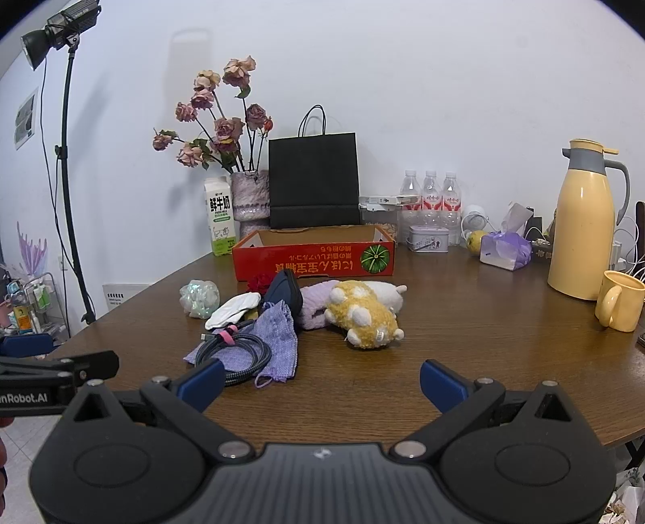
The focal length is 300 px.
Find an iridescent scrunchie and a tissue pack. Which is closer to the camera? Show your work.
Iridescent scrunchie: pixel (200, 298), depth: about 43.1 cm
Tissue pack: pixel (506, 250), depth: about 60.1 cm
Comparison: 43.1 < 60.1
Closer to the camera: iridescent scrunchie
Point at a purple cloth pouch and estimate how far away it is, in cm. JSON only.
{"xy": [278, 343], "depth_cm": 32.9}
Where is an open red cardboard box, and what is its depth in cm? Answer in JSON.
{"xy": [315, 262], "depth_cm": 58.4}
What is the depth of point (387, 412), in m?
0.247
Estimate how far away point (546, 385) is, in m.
0.073
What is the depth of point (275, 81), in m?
0.780
